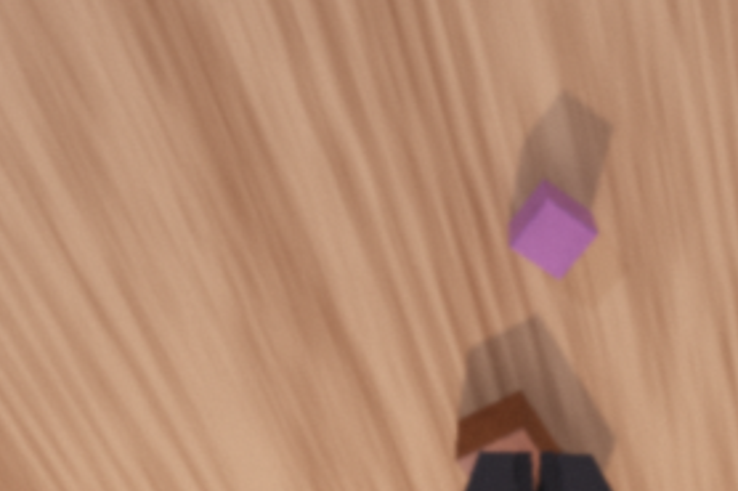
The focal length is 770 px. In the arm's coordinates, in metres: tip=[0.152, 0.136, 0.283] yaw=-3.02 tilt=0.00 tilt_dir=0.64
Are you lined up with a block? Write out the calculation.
Block: pixel (550, 229)
Going straight down, the gripper lands at: (502, 109)
Offset right in the picture ≈ 0.021 m
Offset up in the picture ≈ -0.041 m
Picture right, in the arm's axes = (cos(yaw), sin(yaw)) = (cos(-3.02), sin(-3.02)) = (-0.993, -0.121)
Picture up, in the arm's axes = (-sin(yaw), cos(yaw)) = (0.121, -0.993)
Move = offset right · picture right + offset up · picture up = 0.021 · (-0.993, -0.121) + (-0.041) · (0.121, -0.993) = (-0.026, 0.038) m
New position = tip + move = (0.152, 0.136) + (-0.026, 0.038) = (0.126, 0.174) m
Distance to move = √((-0.026)² + 0.038²) = 0.046 m
Lined up (within 0.02 m)? 0.046 ≥ 0.02, so no
